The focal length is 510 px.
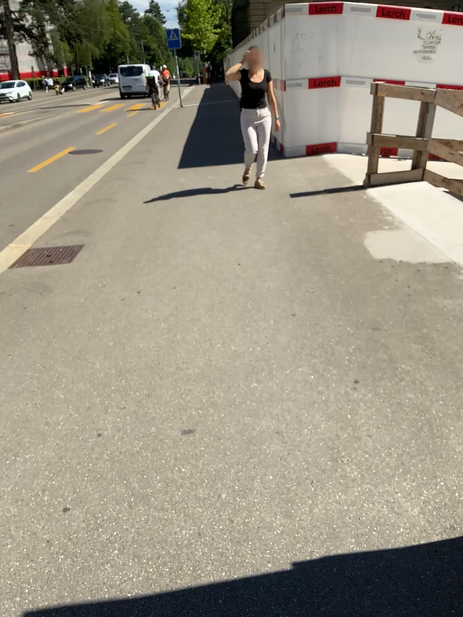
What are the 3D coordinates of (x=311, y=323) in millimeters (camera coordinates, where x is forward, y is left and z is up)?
(3014, -460, -95)

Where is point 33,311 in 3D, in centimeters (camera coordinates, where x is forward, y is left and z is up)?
(350, 135, -3)

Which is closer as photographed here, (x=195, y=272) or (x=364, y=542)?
(x=364, y=542)

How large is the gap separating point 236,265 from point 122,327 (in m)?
1.17

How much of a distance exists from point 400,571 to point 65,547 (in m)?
1.07

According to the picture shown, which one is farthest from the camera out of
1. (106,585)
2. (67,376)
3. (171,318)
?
(171,318)

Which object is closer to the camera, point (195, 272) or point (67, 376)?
point (67, 376)

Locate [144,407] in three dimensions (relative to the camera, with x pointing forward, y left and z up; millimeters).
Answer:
(2373, 405, -464)

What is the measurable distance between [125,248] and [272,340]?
2168mm

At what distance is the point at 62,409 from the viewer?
2412mm

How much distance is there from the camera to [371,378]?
245cm

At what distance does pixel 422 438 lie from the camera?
2.05 meters

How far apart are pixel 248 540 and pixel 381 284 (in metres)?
2.19

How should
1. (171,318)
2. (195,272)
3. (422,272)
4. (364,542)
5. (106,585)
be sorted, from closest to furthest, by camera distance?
(106,585)
(364,542)
(171,318)
(422,272)
(195,272)

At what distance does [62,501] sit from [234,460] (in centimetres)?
65

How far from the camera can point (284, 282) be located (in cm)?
361

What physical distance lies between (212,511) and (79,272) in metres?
2.76

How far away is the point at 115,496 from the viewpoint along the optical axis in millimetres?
1886

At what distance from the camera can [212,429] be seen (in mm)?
2199

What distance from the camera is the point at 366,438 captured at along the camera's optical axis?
207 cm

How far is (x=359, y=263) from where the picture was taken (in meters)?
3.82

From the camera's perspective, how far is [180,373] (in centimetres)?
262

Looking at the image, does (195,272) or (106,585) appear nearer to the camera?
(106,585)
